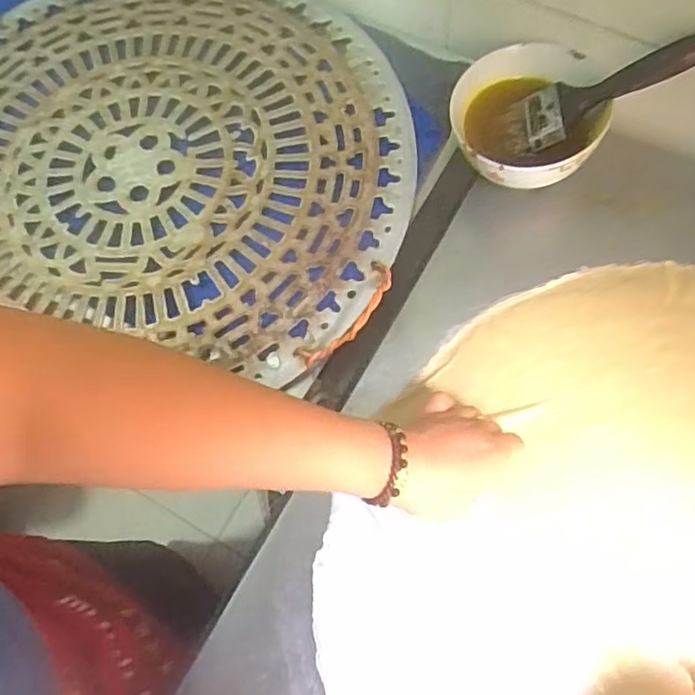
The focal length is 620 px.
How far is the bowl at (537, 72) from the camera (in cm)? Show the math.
Edge pixels: (448, 113), (612, 113)
Physical size ≈ 15.1 cm
Apparent size = 612 − 448 = 164 px
Distance from the camera = focal length × physical size ÷ apparent size = 620 × 15.1 ÷ 164 = 57.1 cm
